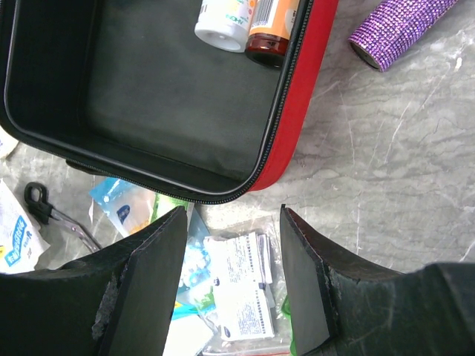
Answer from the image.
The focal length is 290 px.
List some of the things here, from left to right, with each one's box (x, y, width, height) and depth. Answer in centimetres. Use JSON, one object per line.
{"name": "red black zippered case", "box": [0, 0, 338, 203], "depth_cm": 30.0}
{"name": "white packet", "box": [0, 179, 50, 95], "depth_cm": 34.5}
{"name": "white packet", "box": [0, 127, 18, 32], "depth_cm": 36.7}
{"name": "black scissors", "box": [24, 182, 78, 71], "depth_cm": 36.2}
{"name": "white packet", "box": [163, 315, 50, 41], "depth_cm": 29.6}
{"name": "white bottle", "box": [194, 0, 61, 53], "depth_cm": 21.6}
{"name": "white packet", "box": [205, 232, 70, 109], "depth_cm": 25.7}
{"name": "orange bottle", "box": [245, 0, 54, 68], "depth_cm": 20.2}
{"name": "purple rhinestone cylinder", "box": [348, 0, 110, 72], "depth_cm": 19.3}

